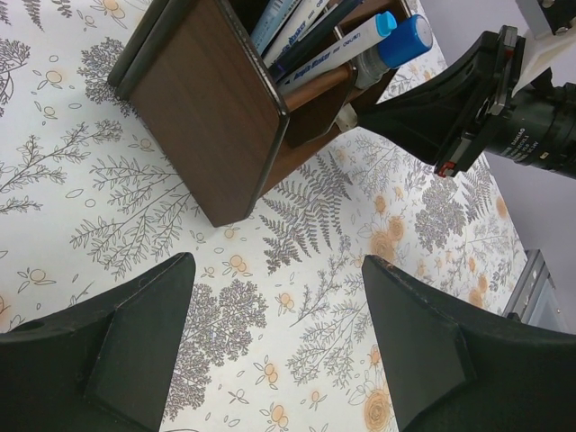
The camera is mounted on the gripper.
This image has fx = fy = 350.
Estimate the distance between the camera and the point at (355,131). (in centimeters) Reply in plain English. Estimated at 42.7 cm.
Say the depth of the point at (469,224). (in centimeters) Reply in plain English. Maybe 55.6 cm.
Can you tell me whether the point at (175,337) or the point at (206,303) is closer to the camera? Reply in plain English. The point at (175,337), I think.
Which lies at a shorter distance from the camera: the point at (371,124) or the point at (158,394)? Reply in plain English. I'd say the point at (158,394).
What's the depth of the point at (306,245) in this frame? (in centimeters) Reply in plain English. The depth is 34.7 cm.
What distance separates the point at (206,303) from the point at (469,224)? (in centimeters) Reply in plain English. Somewhere around 45.8 cm.
